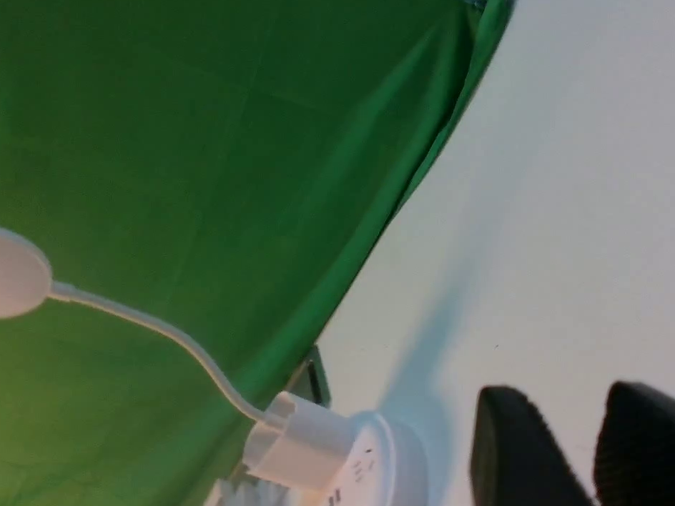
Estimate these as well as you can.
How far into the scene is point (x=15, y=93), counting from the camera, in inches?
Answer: Its depth is about 22.8 inches.
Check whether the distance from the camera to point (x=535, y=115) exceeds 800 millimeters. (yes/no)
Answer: No
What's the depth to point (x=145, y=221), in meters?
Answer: Estimated at 0.645 meters.
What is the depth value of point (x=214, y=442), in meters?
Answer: Around 0.744 meters.
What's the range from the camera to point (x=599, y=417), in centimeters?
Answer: Approximately 33.1 centimeters.
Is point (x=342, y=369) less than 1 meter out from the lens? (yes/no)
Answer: Yes
